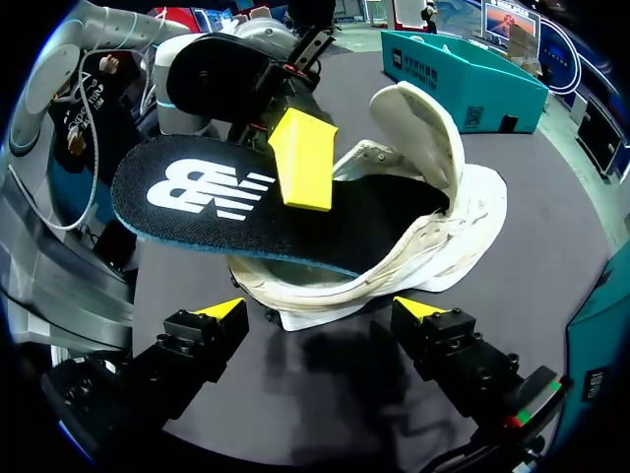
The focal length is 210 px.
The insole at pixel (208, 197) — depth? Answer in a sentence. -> The range from the camera to the insole at pixel (208, 197) is 6.9 centimetres.
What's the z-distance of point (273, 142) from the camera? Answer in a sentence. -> Seen from the camera, point (273, 142) lies at a depth of 8.8 centimetres.
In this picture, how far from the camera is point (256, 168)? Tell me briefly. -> The z-distance from the camera to point (256, 168) is 9.0 centimetres.
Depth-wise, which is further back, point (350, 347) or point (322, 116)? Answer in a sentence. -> In terms of distance to the camera, between point (350, 347) and point (322, 116) the larger belongs to point (350, 347).
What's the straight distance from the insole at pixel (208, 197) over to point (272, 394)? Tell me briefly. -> The insole at pixel (208, 197) and point (272, 394) are 19.5 centimetres apart.
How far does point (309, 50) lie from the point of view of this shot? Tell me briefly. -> Measured from the camera, point (309, 50) is 9.3 centimetres away.
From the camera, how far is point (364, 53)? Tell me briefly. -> Point (364, 53) has a depth from the camera of 63.2 centimetres.
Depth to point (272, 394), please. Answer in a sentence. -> By my estimate, point (272, 394) is 15.2 centimetres from the camera.
